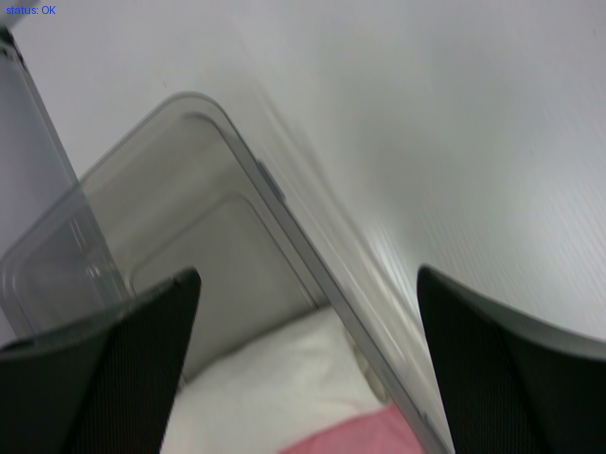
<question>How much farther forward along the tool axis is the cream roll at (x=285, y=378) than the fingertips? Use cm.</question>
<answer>2.5 centimeters</answer>
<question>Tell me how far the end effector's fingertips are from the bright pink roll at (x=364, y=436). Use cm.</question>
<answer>24.9 centimeters</answer>
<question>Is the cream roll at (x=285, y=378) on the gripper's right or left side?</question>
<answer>left</answer>
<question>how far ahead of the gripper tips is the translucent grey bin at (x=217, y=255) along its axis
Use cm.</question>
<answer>14.8 centimeters</answer>
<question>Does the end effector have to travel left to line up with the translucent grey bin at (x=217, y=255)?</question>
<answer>yes</answer>
